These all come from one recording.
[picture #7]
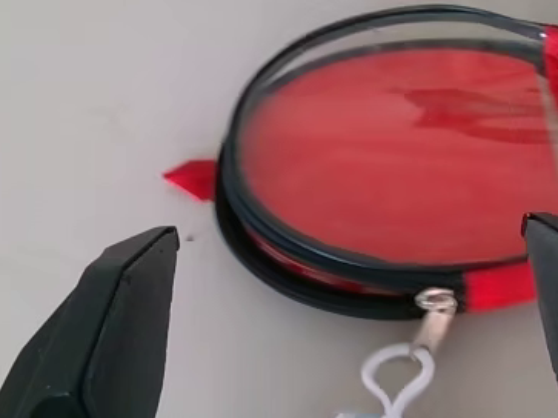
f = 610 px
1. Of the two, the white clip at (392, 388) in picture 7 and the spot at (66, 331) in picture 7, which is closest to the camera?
The spot at (66, 331) in picture 7
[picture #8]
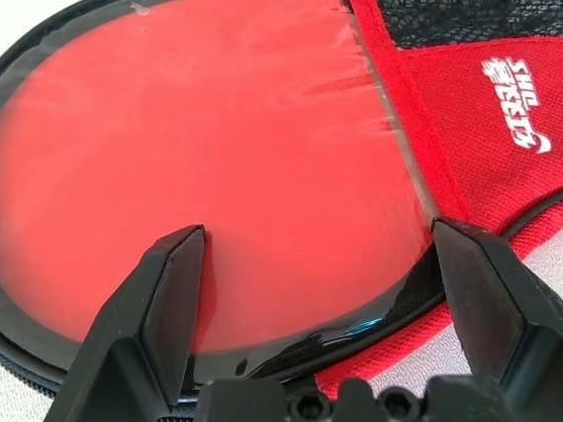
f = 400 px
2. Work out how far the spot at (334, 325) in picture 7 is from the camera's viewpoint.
25.1 centimeters
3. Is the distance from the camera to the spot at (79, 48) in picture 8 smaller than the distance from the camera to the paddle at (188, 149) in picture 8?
No
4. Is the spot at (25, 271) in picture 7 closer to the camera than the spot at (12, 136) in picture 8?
No
